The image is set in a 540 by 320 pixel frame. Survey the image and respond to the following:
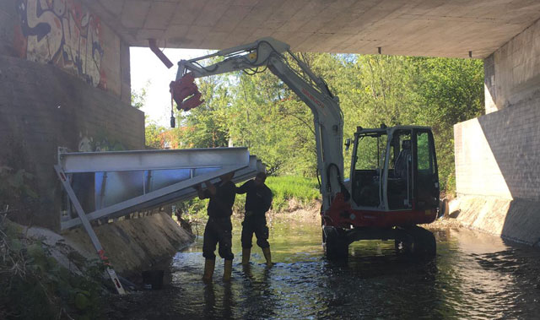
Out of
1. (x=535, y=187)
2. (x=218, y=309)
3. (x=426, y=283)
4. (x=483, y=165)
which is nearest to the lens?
(x=218, y=309)

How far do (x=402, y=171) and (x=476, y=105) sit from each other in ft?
63.9

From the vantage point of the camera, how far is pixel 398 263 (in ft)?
40.0

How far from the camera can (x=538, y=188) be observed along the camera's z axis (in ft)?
51.5

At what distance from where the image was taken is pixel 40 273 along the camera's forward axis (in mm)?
6488

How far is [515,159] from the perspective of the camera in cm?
1709

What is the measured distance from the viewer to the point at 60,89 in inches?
406

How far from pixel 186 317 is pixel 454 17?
1178cm

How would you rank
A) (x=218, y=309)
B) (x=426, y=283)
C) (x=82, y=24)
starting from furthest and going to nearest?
(x=82, y=24) → (x=426, y=283) → (x=218, y=309)

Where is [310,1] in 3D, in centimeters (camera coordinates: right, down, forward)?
(100, -397, 1366)

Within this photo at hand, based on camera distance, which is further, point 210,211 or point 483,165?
point 483,165

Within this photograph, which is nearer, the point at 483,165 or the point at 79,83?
the point at 79,83

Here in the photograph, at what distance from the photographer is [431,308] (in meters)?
7.77

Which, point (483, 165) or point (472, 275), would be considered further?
point (483, 165)

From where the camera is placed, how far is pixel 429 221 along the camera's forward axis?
42.5 feet

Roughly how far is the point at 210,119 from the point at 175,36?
3956 cm

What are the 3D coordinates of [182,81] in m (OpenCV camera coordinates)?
(-1.95, -1.75, 12.17)

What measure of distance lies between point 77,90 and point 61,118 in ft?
3.31

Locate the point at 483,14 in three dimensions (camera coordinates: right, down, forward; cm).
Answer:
(594, -403, 1515)

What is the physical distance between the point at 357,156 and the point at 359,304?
5720 mm

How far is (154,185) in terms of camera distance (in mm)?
10523

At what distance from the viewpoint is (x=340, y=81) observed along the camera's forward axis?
32.3m

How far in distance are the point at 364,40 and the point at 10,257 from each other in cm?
1373
